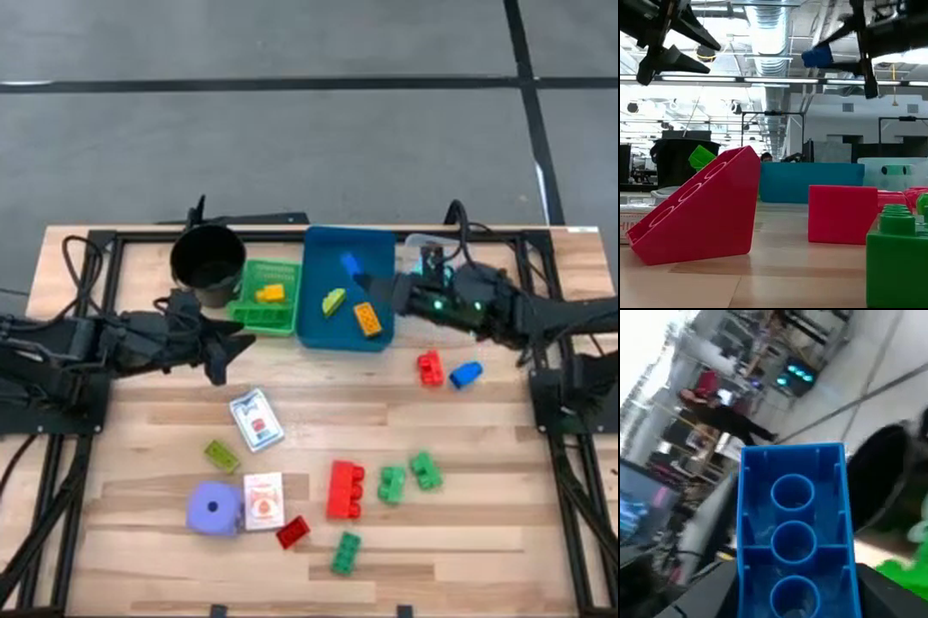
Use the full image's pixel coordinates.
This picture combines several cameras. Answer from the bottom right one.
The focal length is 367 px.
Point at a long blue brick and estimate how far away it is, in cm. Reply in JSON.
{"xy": [792, 568], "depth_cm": 9.7}
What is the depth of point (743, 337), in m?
4.551
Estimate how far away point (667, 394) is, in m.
4.343
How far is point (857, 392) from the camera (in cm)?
334.5
